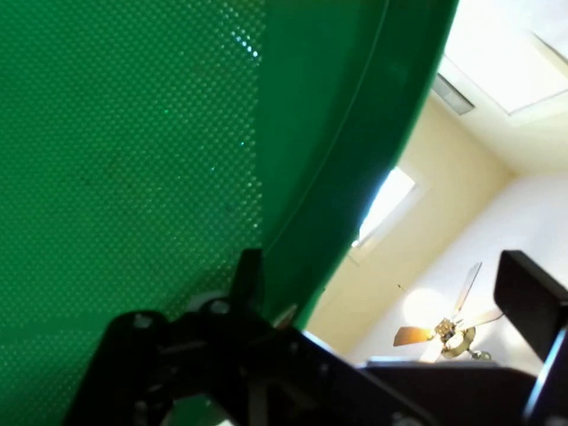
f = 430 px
Compared with the spot at (x=468, y=339), is the spot at (x=37, y=318) farther from the camera?
Answer:
No
Compared with the spot at (x=564, y=378), is the lid located at (x=92, y=147) farther from the camera?
Answer:
Yes
Compared with the spot at (x=551, y=194), is the spot at (x=75, y=251) farther from the camera?
Answer:
No
Compared with the spot at (x=471, y=223), is the spot at (x=528, y=89) farther from the camera?
Answer:
No
How far is the lid located at (x=92, y=147) located from the spot at (x=471, y=223)?
Answer:
4.43 meters
